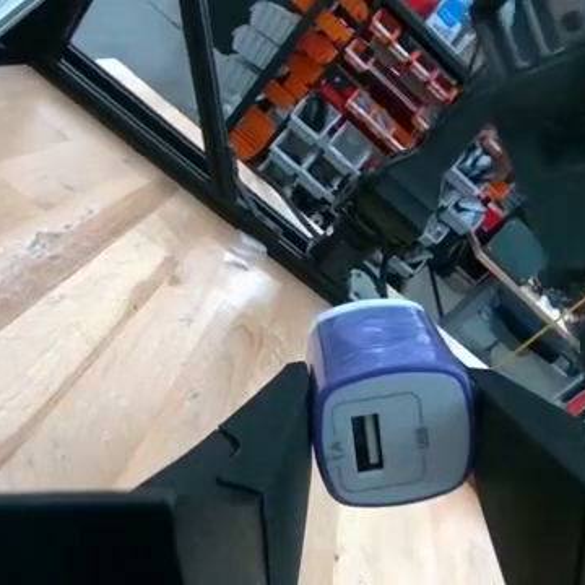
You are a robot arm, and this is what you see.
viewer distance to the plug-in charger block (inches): 3.4
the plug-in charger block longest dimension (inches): 1.6
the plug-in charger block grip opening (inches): 1.1
